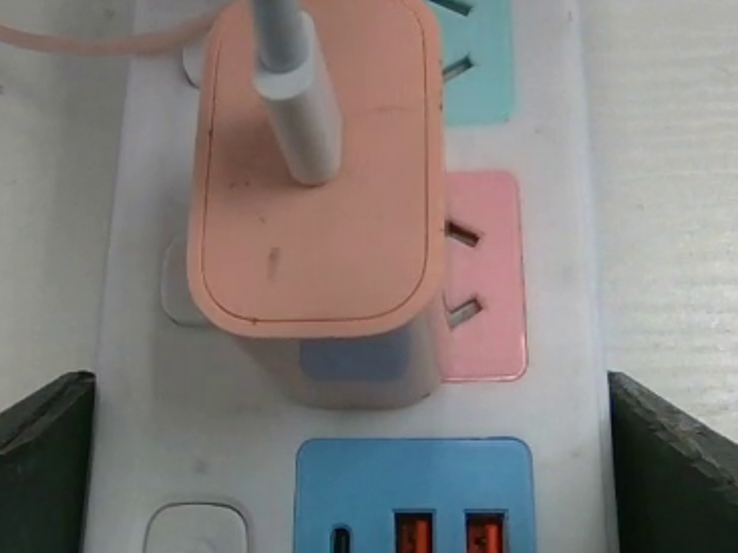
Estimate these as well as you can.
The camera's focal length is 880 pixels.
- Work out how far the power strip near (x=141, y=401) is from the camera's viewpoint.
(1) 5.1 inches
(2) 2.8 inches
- 1
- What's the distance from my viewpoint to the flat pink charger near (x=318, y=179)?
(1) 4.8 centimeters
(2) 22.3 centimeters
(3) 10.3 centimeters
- 3
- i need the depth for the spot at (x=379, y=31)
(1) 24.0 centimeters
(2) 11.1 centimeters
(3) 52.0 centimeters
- 2
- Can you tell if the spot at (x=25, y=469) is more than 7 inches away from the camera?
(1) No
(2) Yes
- 1
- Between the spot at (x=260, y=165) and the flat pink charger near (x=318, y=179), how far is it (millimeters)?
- 8 millimeters.
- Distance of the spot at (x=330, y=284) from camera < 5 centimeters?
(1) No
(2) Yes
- 1
